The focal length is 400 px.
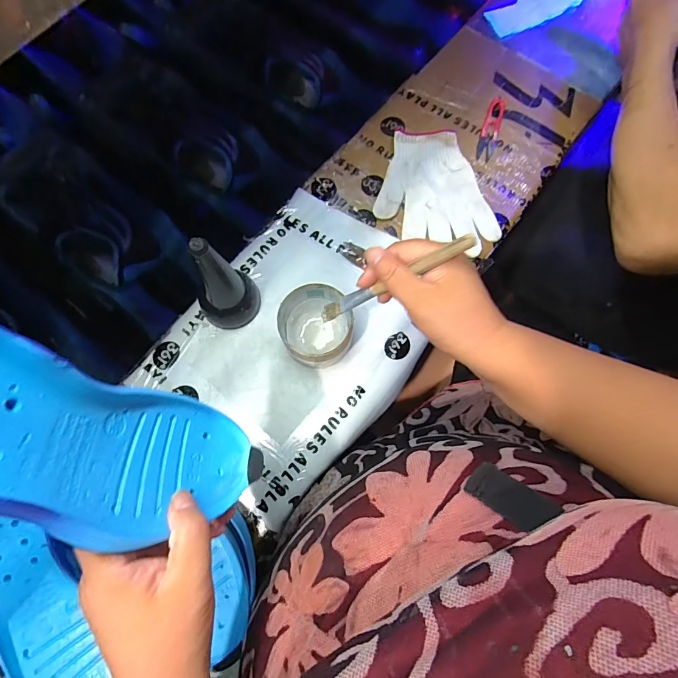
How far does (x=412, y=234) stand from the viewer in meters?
0.518

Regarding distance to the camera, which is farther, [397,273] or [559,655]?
[397,273]

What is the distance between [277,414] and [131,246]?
302mm

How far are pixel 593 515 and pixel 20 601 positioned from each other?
0.474m

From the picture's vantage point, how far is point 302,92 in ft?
1.983

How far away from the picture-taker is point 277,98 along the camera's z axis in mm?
614

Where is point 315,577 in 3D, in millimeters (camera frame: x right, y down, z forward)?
(-16, 165, 280)

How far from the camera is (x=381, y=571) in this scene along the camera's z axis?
0.831 ft

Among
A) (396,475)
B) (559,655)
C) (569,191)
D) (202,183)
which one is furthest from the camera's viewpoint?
(569,191)

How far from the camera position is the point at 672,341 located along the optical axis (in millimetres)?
730

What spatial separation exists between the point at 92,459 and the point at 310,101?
0.583 metres

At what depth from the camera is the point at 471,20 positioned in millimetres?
641

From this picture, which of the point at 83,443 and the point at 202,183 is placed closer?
the point at 83,443

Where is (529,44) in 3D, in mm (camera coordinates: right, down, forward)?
(295, -458, 628)

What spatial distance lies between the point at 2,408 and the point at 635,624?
0.893 feet

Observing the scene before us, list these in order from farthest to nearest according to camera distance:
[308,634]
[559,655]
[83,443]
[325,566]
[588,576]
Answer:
[325,566]
[308,634]
[83,443]
[588,576]
[559,655]

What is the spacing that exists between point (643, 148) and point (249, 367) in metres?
0.482

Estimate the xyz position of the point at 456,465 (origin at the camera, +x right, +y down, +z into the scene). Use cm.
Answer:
(8.7, 9.4, 30.1)

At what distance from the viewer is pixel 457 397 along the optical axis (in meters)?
0.524

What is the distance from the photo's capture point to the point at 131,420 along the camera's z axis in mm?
243

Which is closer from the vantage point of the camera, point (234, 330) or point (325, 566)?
point (325, 566)

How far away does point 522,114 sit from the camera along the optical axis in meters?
0.583

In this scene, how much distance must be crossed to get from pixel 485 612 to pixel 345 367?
1.022ft
